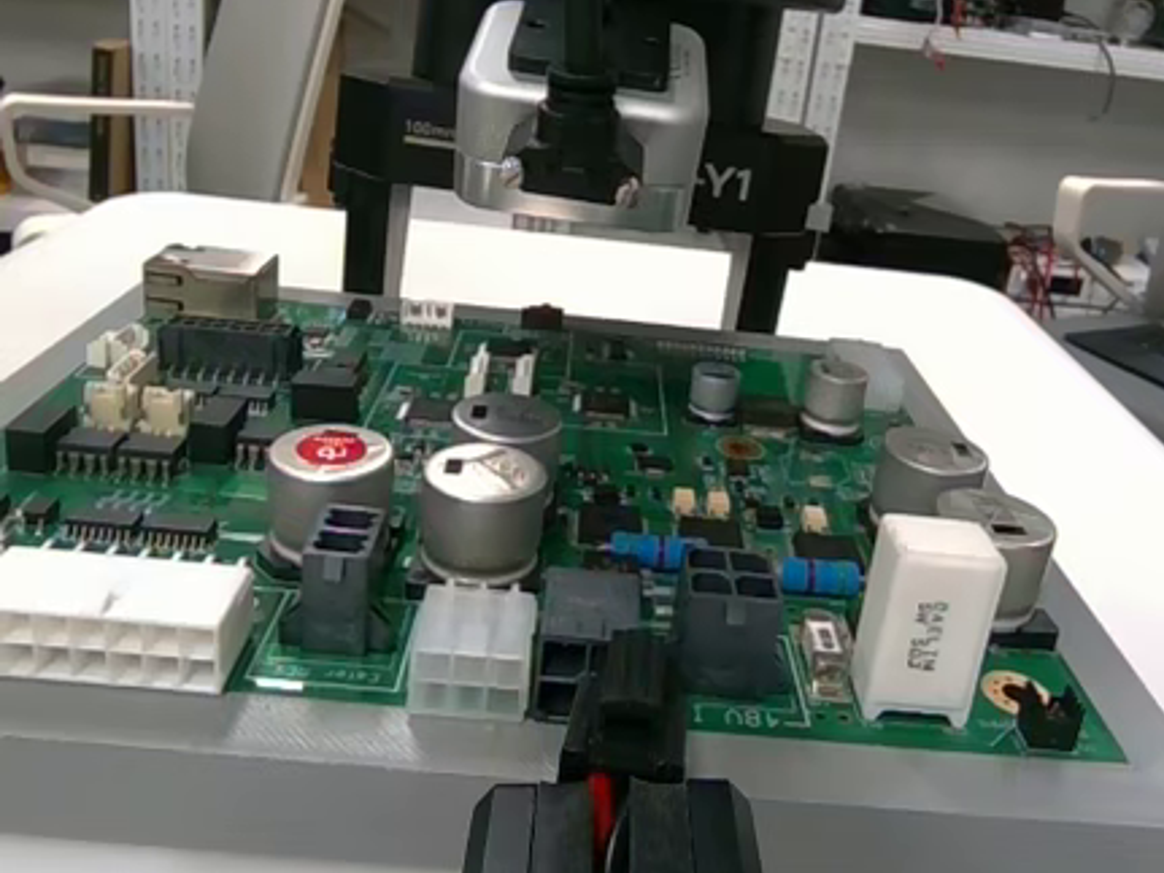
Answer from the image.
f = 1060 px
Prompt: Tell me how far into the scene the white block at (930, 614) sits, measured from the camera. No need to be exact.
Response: 13 cm

